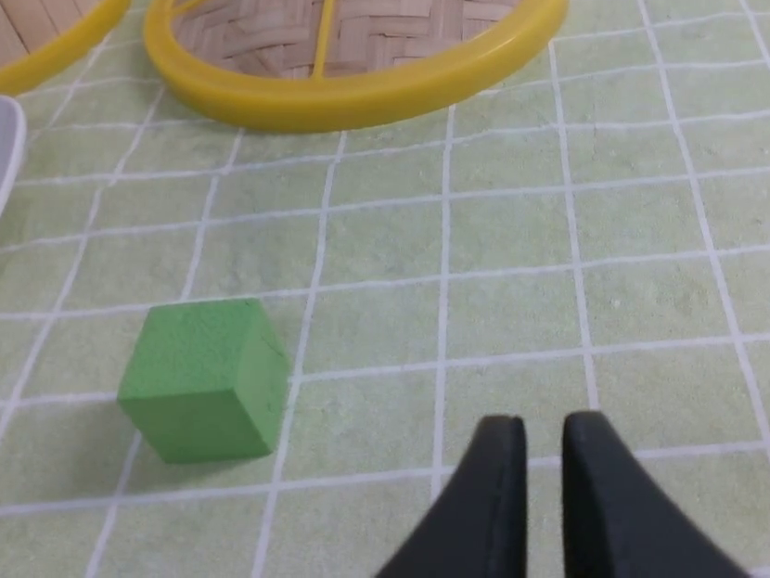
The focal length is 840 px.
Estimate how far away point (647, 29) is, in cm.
41.1
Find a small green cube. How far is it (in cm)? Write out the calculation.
Position in the image: (201, 393)
Opposite edges: (119, 388), (288, 376)
Apparent span = sqrt((288 - 119)**2 + (388 - 376)**2) = 169 px
Actual span ~ 5.1 cm
Depth = focal length * actual span / apparent span = 840 * 5.1 / 169 = 25.3 cm
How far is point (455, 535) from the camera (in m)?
0.08
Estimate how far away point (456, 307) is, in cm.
29.5
